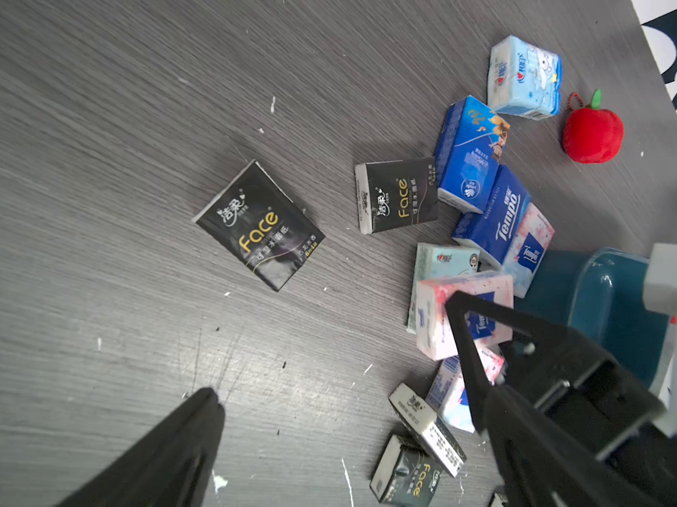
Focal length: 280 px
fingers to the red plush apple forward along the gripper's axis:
25.2 centimeters
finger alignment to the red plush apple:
Right 25.7 centimeters and up 5.4 centimeters
